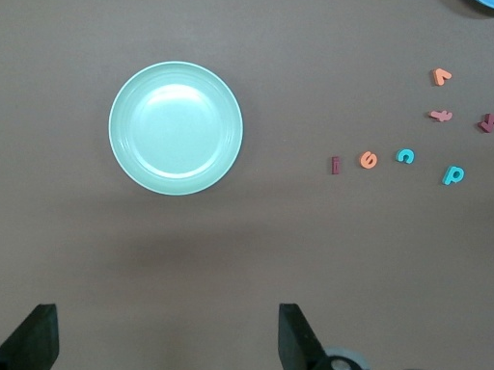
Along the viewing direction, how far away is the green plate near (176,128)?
22.5 inches
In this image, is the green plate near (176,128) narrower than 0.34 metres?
Yes
